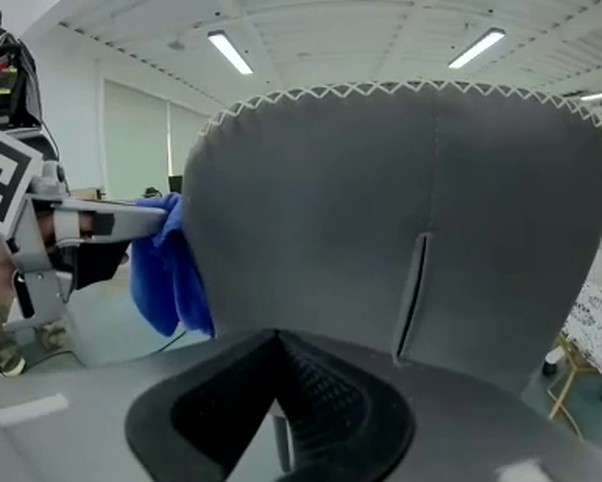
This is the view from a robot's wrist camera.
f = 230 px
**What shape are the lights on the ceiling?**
The ceiling lights are long, straight rectangular bars.

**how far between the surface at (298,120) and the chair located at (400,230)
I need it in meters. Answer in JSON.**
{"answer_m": 0.08}

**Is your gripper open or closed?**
My gripper looks open, with a gap between its two black fingers.

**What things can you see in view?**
Grey chair, blue cloth, another gripper, ceiling lights

